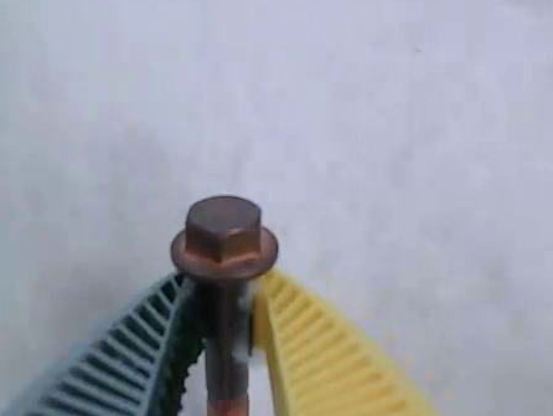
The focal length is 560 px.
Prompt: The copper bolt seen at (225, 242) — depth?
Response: 0.104 metres

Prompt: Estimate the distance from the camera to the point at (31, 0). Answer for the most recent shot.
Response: 0.165 metres

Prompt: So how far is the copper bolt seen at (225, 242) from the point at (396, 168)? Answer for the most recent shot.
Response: 0.077 metres

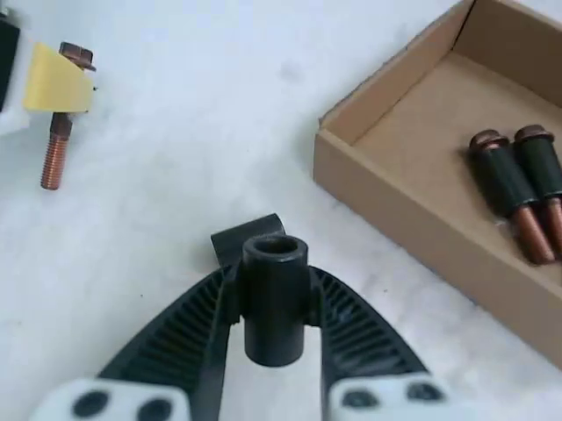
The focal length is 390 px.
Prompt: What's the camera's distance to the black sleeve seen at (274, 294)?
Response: 0.114 metres

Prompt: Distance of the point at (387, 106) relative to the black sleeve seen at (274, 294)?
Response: 0.160 metres

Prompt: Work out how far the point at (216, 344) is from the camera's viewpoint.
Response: 0.094 metres

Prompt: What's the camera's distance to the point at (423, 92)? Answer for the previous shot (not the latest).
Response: 0.168 metres

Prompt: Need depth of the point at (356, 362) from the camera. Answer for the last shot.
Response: 0.085 metres

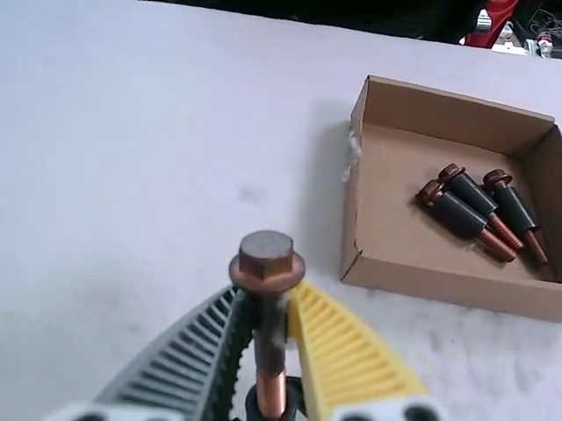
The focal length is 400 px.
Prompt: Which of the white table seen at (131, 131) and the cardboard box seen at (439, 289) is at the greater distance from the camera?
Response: the white table

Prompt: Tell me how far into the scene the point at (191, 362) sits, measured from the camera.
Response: 0.093 metres

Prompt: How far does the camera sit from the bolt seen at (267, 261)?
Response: 0.103 metres

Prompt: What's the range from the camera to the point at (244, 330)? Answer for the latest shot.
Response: 0.107 metres

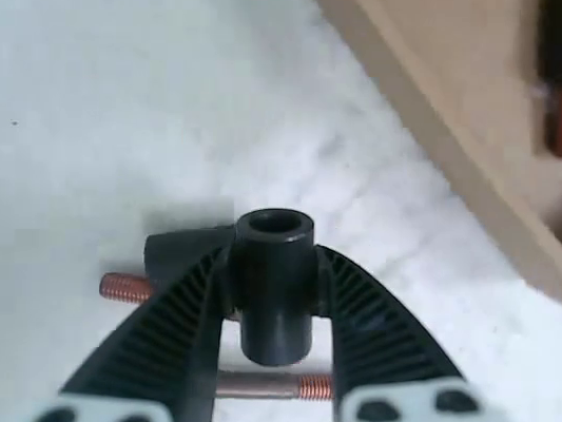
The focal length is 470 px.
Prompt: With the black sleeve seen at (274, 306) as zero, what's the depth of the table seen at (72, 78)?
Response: 0.041 metres

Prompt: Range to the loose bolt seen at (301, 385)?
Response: 0.175 metres

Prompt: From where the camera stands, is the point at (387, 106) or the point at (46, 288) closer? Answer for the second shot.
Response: the point at (46, 288)

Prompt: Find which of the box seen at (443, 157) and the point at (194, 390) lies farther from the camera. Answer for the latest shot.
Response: the box seen at (443, 157)

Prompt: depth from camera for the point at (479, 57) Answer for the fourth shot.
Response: 0.165 metres

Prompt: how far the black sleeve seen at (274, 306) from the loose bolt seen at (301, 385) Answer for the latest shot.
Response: 0.069 metres

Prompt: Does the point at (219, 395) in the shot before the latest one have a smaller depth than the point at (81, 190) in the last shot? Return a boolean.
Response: true

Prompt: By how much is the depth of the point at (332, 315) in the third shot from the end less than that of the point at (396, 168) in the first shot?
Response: 0.062 metres

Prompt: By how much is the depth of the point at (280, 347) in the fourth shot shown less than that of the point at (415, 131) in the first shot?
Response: 0.042 metres

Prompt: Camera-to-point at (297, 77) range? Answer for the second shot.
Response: 0.258 metres

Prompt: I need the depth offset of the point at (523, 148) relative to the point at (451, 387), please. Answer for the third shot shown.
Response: 0.102 metres

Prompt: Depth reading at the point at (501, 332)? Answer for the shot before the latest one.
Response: 0.242 metres

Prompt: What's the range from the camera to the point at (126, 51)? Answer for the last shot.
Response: 0.160 metres

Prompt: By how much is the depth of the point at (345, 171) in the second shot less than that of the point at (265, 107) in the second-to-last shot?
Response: 0.134 metres

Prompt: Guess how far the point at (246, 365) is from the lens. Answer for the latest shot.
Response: 0.180 metres

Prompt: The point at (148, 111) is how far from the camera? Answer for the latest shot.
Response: 0.163 metres

